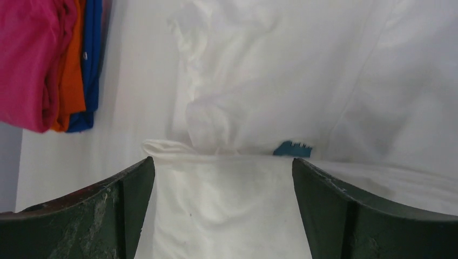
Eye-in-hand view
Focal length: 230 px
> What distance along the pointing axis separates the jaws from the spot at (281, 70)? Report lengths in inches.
About 3.0 inches
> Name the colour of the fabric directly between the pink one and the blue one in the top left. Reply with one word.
Orange
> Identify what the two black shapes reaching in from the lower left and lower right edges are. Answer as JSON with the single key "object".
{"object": "gripper fingers"}
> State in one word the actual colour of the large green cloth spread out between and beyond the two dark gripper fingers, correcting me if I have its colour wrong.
White
